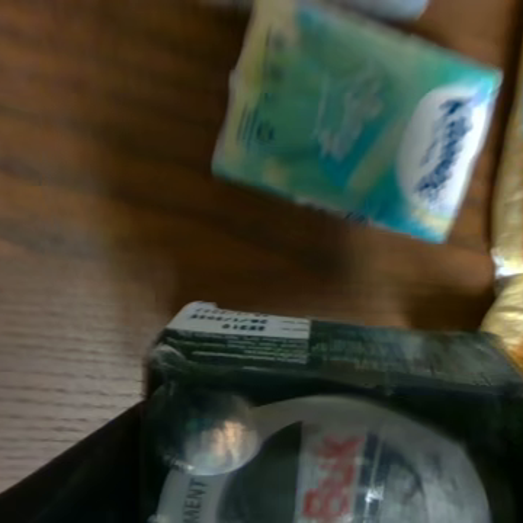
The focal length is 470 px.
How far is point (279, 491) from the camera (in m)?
0.07
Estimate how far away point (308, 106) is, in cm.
12.6
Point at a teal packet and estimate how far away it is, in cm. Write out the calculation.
Location: (355, 130)
Edges: (231, 77), (476, 157)
Span in pixels = √((476 - 231)² + (157 - 77)²) = 258 px
Real span ≈ 7.2 cm
Distance = focal length · real span / span in pixels = 470 · 7.2 / 258 = 13.1 cm
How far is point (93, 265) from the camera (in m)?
0.14
